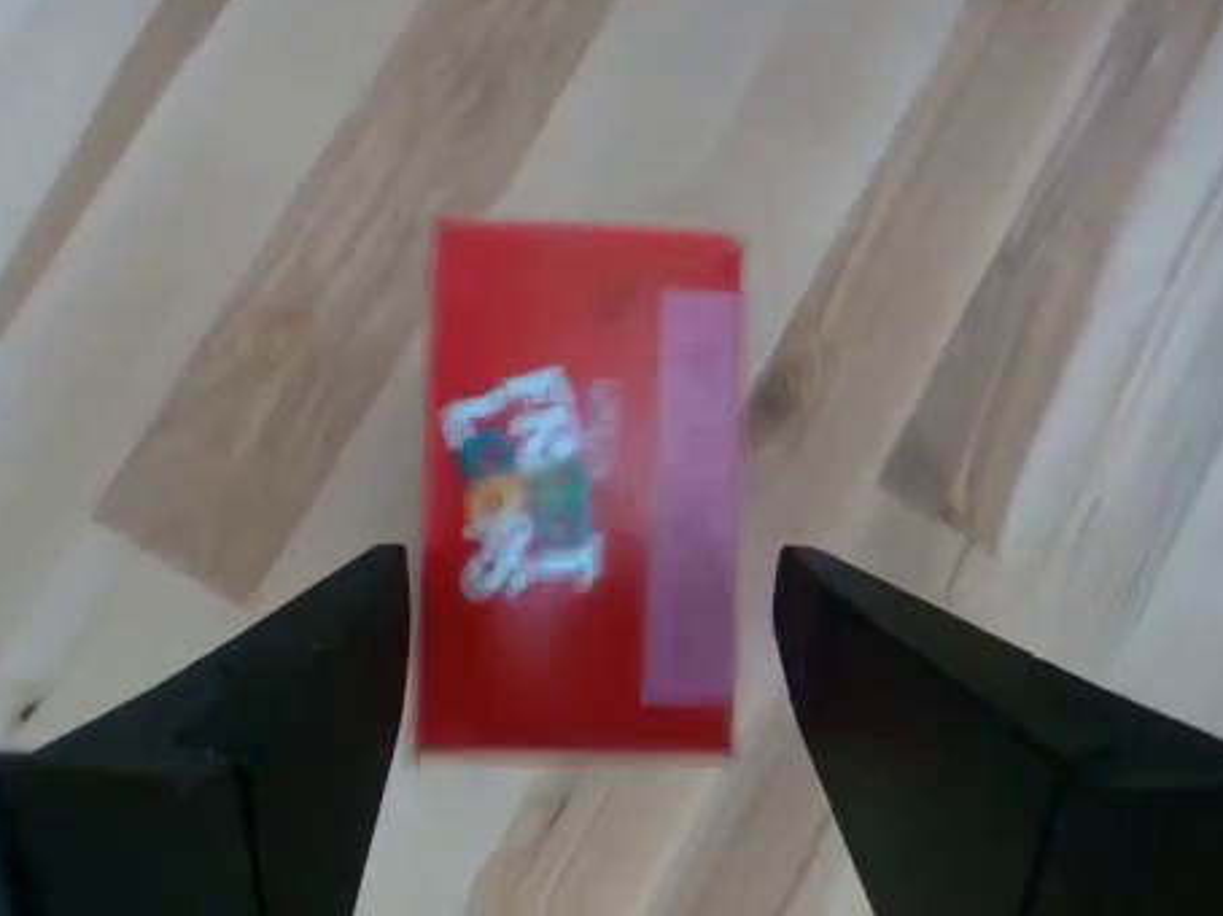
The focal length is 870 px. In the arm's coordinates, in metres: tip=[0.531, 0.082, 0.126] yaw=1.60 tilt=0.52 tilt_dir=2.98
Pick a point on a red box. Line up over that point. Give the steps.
Red box: at (583, 488)
Spot straight below the gripper: (589, 586)
Offset right in the picture ≈ -0.001 m
Offset up in the picture ≈ 0.013 m
Picture right, in the arm's axes = (cos(yaw), sin(yaw)) = (cos(1.60), sin(1.60)) = (-0.029, 1.000)
Picture up, in the arm's axes = (-sin(yaw), cos(yaw)) = (-1.000, -0.029)
Move = offset right * picture right + offset up * picture up = -0.001 * (-0.029, 1.000) + 0.013 * (-1.000, -0.029) = (-0.013, -0.001) m
Target = tip + move = (0.531, 0.082) + (-0.013, -0.001) = (0.518, 0.081) m
Length of the move = sqrt((-0.013)^2 + (-0.001)^2) = 0.013 m
Already lined up (within 0.02 m)? 0.013 < 0.02, so yes
